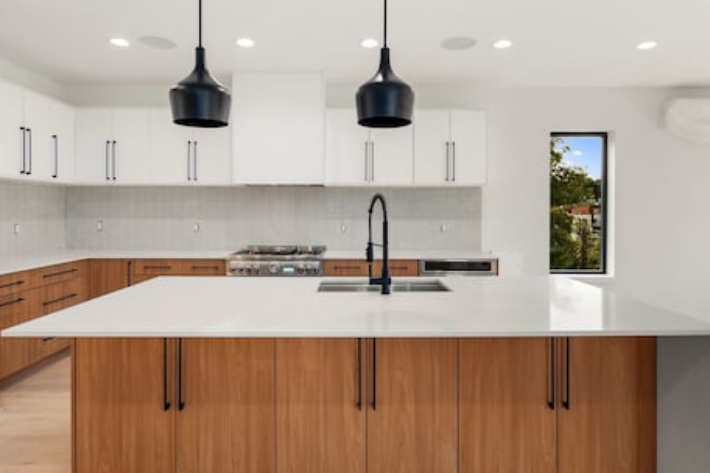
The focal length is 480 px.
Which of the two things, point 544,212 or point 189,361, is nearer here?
point 189,361

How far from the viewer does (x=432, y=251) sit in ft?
15.6

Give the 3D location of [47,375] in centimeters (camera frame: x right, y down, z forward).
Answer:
(-241, 109, 383)

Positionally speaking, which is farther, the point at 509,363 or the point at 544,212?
the point at 544,212

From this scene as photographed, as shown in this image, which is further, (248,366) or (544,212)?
(544,212)

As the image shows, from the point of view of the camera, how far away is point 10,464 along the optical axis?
248 centimetres

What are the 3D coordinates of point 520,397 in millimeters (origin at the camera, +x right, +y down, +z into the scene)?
(718, 695, 2123)

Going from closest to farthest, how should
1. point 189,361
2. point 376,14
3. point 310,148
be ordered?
point 189,361 < point 376,14 < point 310,148

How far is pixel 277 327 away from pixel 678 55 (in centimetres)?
378

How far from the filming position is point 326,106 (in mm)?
4584

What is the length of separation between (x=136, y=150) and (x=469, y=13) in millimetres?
3179

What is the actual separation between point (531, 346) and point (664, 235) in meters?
3.41

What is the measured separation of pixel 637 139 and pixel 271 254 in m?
3.65

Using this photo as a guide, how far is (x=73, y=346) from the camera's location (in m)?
2.05

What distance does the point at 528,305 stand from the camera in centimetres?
207

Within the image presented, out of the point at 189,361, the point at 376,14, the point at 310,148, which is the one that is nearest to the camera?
the point at 189,361

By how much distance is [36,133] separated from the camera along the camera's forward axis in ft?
12.9

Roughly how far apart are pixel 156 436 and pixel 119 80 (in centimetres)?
366

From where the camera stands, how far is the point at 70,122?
4395 mm

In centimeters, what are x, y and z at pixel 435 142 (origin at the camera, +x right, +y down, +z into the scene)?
(74, -87, 442)

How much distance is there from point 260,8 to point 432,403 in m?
2.41

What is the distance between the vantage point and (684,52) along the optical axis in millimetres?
3587

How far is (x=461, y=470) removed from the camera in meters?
2.14
